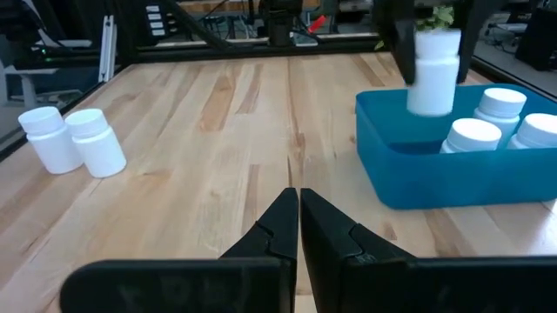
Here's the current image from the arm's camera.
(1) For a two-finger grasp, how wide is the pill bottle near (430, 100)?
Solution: 35mm
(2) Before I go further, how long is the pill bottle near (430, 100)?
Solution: 76mm
